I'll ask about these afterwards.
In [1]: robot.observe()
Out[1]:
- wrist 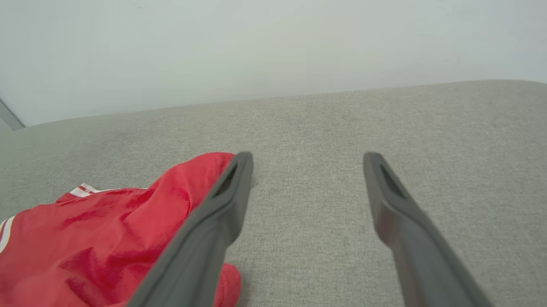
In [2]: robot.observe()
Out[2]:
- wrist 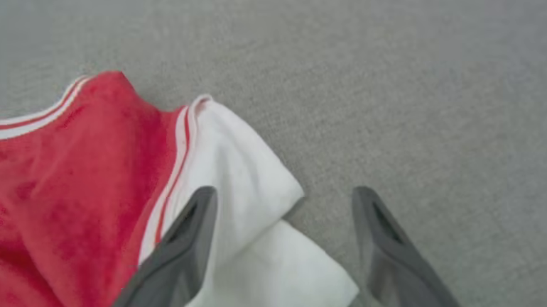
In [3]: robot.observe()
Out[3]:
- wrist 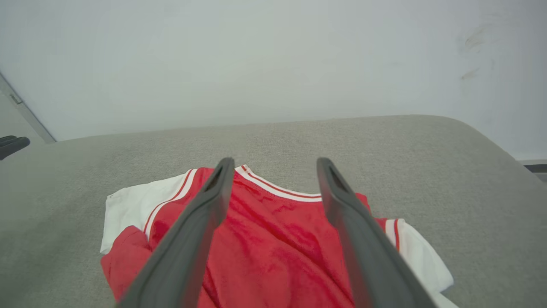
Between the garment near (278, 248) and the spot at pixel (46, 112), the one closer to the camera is the garment near (278, 248).
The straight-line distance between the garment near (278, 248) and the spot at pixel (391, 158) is 0.227 m.
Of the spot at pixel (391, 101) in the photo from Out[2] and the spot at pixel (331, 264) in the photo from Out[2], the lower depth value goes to the spot at pixel (331, 264) in the photo from Out[2].
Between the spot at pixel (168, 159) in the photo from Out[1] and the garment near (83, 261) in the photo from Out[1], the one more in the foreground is the garment near (83, 261) in the photo from Out[1].
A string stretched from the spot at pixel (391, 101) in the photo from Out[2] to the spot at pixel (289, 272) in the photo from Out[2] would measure 0.098 m.
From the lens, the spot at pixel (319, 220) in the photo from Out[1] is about 0.260 m away.
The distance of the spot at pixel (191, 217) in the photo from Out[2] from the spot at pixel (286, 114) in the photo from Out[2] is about 0.095 m.
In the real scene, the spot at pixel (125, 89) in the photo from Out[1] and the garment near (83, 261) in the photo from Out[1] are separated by 0.597 m, point to point.
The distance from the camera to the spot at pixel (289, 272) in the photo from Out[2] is 0.131 m.
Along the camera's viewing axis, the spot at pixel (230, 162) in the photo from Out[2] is 0.145 m out.
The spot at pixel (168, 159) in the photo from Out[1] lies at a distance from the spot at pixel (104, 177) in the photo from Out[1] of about 0.084 m.
